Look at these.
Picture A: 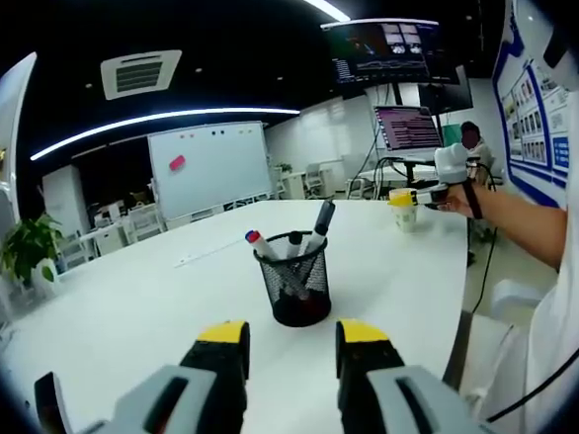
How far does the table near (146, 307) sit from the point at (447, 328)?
The distance is about 19.0 in.
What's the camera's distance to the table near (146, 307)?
About 12.0 in from the camera.
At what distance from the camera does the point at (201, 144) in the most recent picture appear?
50.5 in or so.
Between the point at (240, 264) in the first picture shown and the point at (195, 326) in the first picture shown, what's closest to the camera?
The point at (195, 326) in the first picture shown, I think.
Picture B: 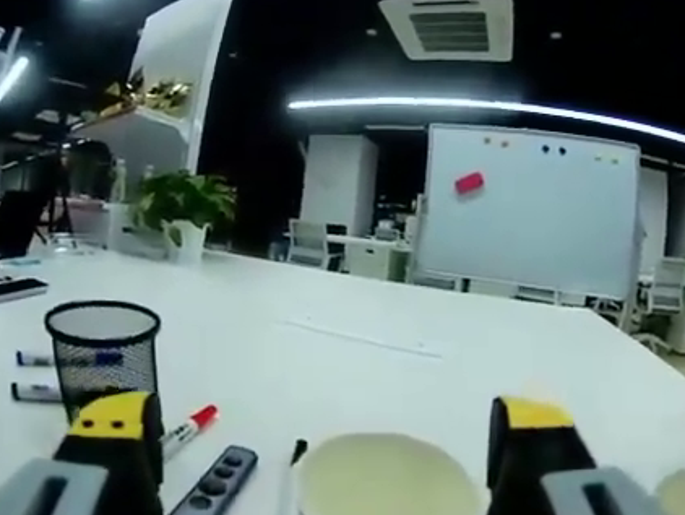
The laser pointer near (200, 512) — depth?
Roughly 5.6 in.
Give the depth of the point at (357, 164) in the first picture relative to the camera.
Close to 107.6 in.
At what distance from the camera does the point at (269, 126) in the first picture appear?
The camera is 246.7 in from the point at (269, 126) in the first picture.
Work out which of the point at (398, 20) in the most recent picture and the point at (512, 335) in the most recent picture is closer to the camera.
I'd say the point at (512, 335) in the most recent picture.
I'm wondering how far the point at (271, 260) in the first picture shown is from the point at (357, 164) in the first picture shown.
About 110.6 in, straight-line.
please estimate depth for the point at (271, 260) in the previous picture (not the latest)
I'd estimate 8.4 in.
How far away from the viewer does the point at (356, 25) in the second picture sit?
It's roughly 98.1 in from the lens.
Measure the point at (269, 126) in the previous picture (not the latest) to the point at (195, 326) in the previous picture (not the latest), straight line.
That's roughly 267.4 in.
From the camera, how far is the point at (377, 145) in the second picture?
The camera is 251.5 in from the point at (377, 145) in the second picture.
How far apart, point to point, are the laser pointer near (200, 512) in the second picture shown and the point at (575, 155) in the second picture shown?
About 55.6 in apart.
